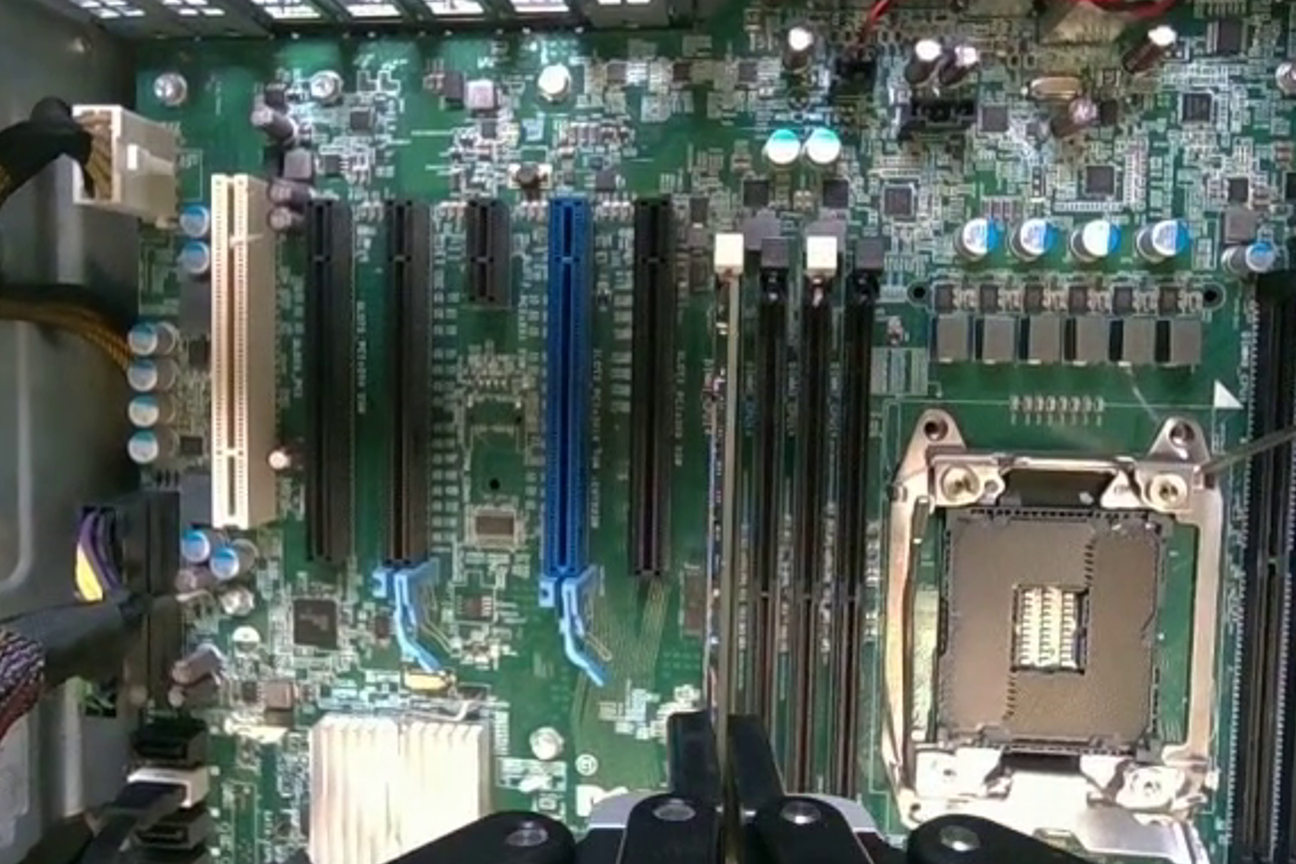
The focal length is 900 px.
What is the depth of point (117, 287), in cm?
23.0
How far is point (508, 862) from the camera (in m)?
0.09
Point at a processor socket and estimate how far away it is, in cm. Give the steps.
Pixel: (1051, 624)
Opposite edges: (886, 632), (1216, 642)
Size in pixels = sqrt((1216 - 886)^2 + (642 - 632)^2) = 330 px
Actual size: about 7.7 cm
Distance from the camera = focal length * actual size / size in pixels = 900 * 7.7 / 330 = 21.0 cm
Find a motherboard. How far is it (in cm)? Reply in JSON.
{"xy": [492, 144], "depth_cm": 22.2}
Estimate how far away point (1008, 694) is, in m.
0.21
